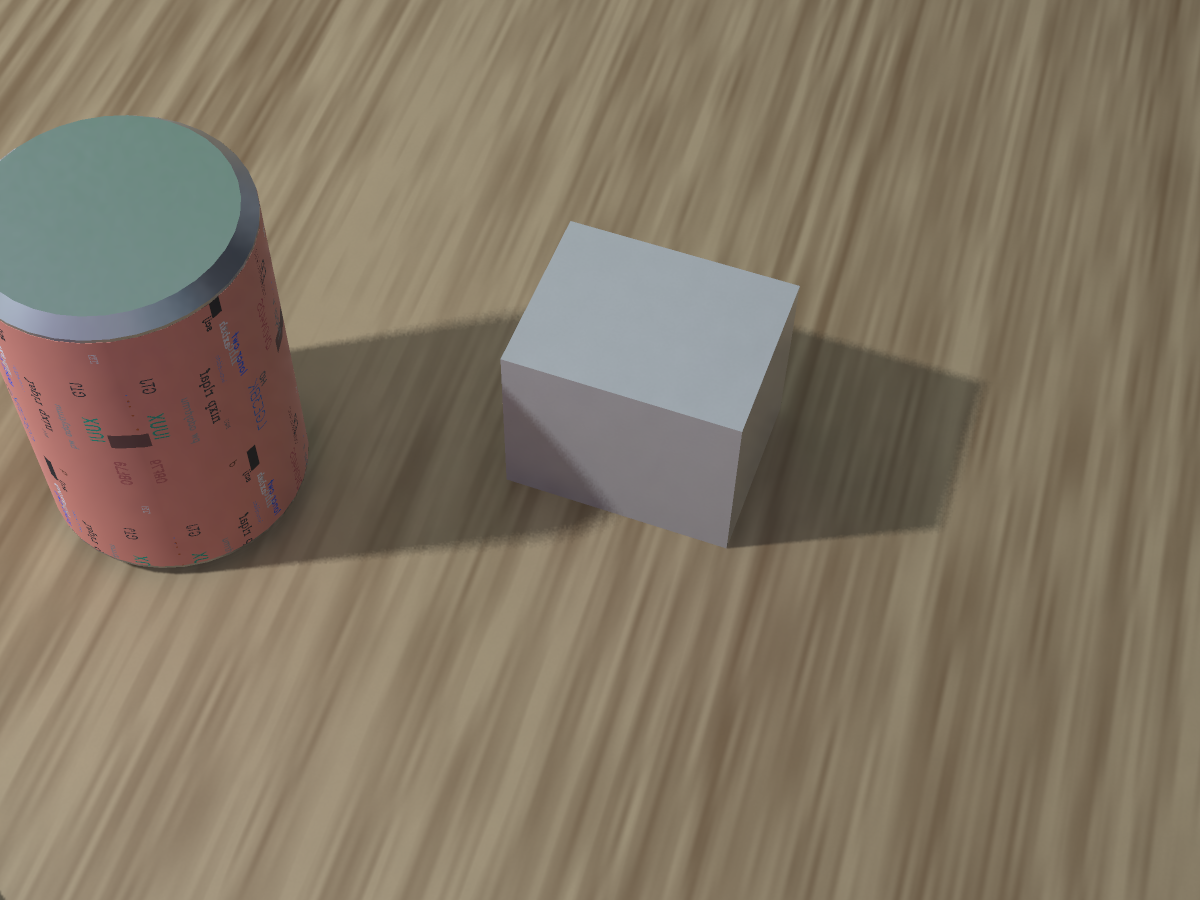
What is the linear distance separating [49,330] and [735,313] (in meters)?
0.18

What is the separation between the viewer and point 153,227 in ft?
1.44

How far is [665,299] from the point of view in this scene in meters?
0.50

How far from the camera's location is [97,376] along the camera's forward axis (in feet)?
1.42

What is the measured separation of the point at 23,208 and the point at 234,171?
52mm

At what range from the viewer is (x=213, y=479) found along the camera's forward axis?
1.573 feet

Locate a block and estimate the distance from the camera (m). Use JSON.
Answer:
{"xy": [646, 381], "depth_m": 0.479}

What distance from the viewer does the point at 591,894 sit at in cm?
45.7

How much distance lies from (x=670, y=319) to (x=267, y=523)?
0.420 ft

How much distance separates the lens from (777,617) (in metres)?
0.50

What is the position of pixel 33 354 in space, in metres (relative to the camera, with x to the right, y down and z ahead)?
(-0.135, -0.023, 0.432)

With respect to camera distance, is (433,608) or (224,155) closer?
(224,155)

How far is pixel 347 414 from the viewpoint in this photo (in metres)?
0.54

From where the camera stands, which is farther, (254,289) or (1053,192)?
(1053,192)

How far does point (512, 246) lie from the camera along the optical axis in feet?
1.91

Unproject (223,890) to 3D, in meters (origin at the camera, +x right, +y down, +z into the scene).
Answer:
(-0.095, 0.111, 0.457)

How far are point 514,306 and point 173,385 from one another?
149mm

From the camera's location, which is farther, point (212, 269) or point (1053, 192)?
point (1053, 192)
